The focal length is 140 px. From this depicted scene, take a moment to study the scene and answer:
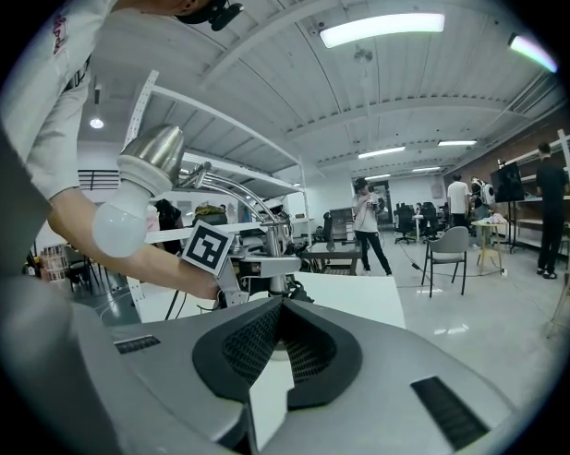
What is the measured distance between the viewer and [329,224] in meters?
3.072

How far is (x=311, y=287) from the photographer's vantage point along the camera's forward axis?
483mm

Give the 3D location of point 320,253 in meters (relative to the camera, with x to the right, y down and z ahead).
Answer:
(0.359, 0.265, 1.386)

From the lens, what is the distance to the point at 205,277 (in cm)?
19.4

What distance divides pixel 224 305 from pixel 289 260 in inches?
5.34

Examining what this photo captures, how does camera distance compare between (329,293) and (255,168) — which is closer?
(329,293)

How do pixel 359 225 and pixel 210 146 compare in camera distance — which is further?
pixel 359 225

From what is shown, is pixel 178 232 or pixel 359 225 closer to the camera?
pixel 178 232

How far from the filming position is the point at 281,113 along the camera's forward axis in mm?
2040

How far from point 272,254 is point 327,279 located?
383mm

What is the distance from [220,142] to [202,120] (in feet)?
1.158

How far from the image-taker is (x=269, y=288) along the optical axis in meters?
0.254

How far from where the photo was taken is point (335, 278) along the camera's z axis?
1.745ft

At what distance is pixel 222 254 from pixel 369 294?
1.400 feet

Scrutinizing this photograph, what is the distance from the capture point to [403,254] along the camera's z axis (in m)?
2.601

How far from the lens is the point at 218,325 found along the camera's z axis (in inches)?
2.45

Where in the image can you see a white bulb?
(124,231)

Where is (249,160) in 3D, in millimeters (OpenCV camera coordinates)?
(-449, -866, 1651)
